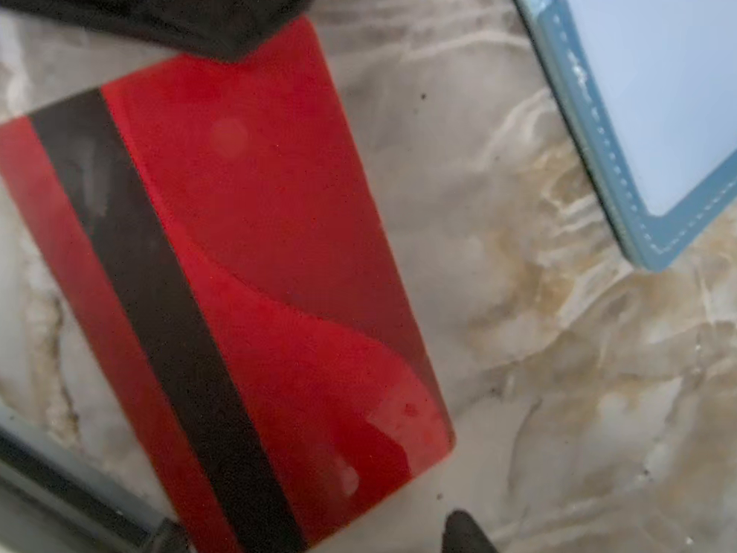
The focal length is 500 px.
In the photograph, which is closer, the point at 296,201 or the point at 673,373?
the point at 296,201

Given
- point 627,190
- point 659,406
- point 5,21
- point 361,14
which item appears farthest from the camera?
point 659,406

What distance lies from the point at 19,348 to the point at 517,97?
3.94 inches

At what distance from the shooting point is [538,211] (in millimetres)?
110

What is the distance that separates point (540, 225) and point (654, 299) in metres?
0.038

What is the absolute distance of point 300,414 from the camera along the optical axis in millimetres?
93

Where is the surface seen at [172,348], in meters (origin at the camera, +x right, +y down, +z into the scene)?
(-0.033, 0.011, 0.081)

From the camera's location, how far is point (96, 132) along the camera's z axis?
71 millimetres

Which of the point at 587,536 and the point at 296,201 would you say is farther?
the point at 587,536

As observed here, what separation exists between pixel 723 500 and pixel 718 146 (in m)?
0.090

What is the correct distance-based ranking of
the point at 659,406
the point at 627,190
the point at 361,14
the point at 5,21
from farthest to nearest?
the point at 659,406, the point at 627,190, the point at 361,14, the point at 5,21

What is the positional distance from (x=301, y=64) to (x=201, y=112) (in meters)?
0.019

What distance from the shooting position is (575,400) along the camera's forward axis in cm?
12.2

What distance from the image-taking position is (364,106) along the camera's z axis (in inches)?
3.57

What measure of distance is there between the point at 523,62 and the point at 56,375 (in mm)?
101

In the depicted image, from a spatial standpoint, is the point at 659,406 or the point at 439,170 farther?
the point at 659,406

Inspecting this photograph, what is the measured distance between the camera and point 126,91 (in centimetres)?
7.2

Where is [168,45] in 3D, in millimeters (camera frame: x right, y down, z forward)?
(-30, -33, 71)

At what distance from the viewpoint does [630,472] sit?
13.3cm

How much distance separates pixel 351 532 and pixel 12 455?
0.064m

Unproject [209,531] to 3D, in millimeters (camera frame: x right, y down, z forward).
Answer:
(-29, 43, 90)

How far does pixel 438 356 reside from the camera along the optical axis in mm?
105

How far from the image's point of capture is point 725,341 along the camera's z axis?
14.0 cm
